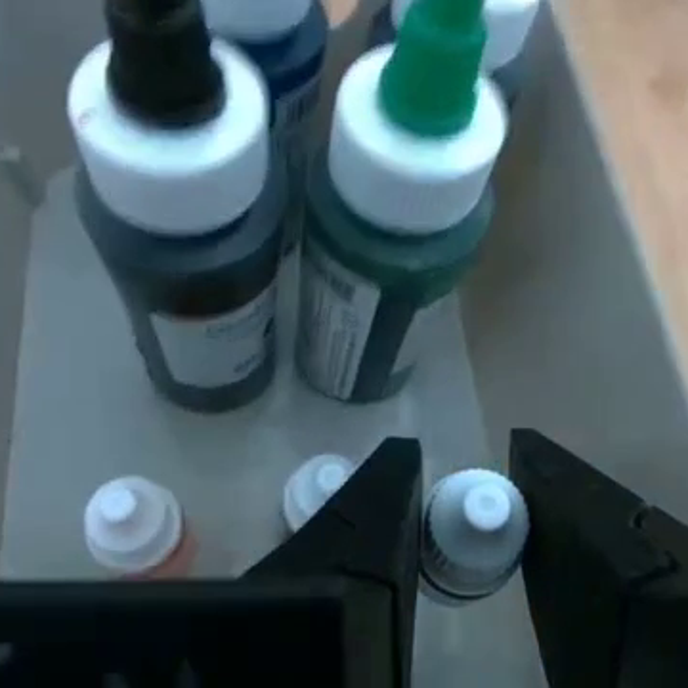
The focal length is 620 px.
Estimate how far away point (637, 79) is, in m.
0.264
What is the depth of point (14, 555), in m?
0.145
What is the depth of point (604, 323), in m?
0.125
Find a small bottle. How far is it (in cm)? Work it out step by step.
Location: (474, 515)
Edges: (470, 600), (479, 469)
Size in pixels = √((479 - 470)² + (600 - 469)²) = 131 px
True size ≈ 1.8 cm
Distance = focal length · true size / size in pixels = 620 · 1.8 / 131 = 8.5 cm
